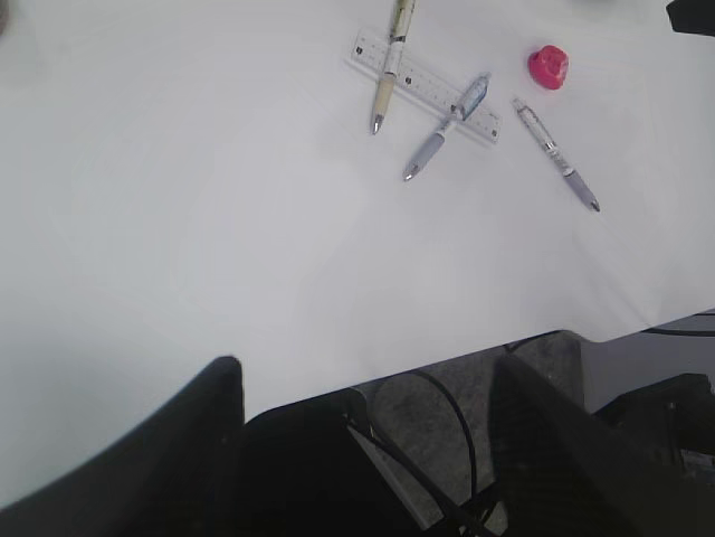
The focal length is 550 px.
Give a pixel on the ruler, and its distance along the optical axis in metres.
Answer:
(430, 87), 0.506 metres

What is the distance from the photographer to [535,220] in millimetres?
558

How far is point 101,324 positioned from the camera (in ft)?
1.150

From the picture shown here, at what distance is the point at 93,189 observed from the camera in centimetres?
35.8

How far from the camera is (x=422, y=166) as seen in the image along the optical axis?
1.592ft

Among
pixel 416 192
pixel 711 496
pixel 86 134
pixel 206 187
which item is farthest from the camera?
pixel 416 192

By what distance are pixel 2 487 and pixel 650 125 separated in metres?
0.716

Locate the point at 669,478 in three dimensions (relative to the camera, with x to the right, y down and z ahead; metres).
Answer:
(0.041, 0.030, 0.074)

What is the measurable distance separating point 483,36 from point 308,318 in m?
0.335

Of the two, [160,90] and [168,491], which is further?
[160,90]

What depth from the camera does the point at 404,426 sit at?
145.1 centimetres

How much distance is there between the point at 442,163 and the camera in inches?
19.94

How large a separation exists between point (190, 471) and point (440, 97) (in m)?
0.469

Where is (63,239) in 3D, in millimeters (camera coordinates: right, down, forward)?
(-184, -6, 345)

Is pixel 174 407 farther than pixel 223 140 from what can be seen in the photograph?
No

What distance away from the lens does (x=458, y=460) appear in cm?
152.9

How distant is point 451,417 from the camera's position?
5.018ft

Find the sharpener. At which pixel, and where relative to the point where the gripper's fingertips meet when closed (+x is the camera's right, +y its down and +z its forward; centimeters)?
[550, 64], offset (19.4, -22.1, 44.6)

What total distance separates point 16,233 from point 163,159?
0.101 m
